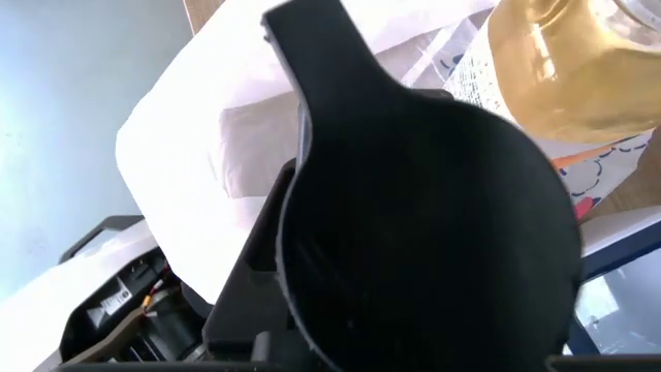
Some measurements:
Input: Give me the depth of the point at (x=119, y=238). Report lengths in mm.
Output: 727 millimeters
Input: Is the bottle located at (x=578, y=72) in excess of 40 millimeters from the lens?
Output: yes
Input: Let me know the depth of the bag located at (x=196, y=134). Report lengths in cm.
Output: 22.7 centimeters
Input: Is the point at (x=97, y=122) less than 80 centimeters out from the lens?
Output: no
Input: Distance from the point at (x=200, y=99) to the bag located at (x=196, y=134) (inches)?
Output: 1.0 inches
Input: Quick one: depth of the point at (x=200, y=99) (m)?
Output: 0.214 meters
